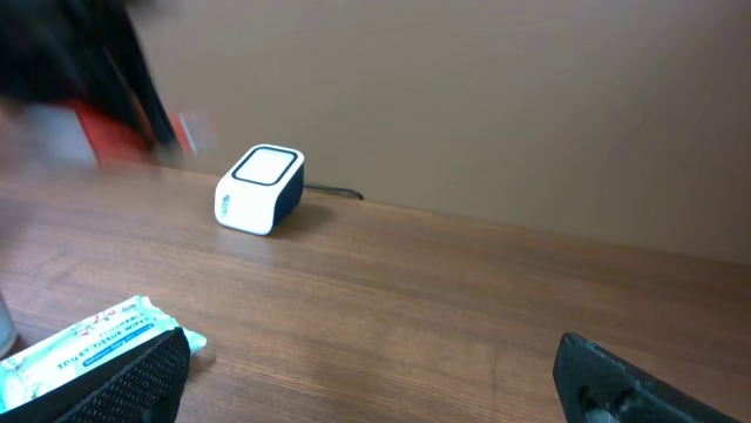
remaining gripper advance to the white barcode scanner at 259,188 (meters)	0.389
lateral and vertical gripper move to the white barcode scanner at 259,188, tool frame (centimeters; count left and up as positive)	(14.9, -10.9)
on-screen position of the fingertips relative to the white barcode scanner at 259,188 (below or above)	below
